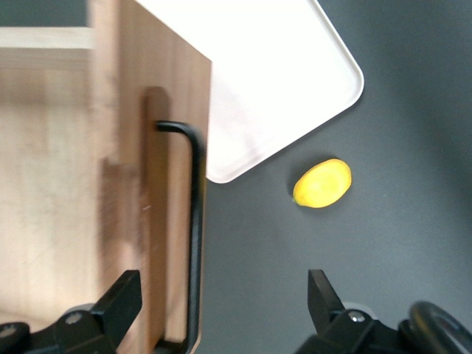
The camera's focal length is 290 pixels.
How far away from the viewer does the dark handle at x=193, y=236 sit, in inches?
About 6.7 in.
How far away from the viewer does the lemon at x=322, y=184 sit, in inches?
About 15.0 in.
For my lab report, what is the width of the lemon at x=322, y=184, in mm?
About 56 mm.
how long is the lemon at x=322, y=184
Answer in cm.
About 8.4 cm.
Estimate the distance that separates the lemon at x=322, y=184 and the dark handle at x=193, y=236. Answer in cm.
About 25.4 cm.
